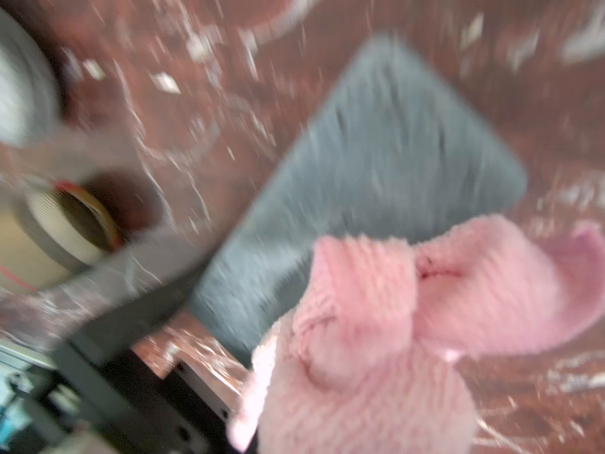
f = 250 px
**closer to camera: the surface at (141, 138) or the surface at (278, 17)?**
surface at (278, 17)

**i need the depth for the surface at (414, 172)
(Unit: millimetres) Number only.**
83

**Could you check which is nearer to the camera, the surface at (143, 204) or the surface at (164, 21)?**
surface at (164, 21)

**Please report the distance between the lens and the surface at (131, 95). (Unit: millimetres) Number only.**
149

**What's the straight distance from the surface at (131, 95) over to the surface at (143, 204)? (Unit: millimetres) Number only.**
65

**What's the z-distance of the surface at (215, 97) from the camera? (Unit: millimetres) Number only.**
133

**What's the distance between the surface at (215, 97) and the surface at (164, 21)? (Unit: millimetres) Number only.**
39

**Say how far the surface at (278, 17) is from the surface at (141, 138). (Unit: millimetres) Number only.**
107

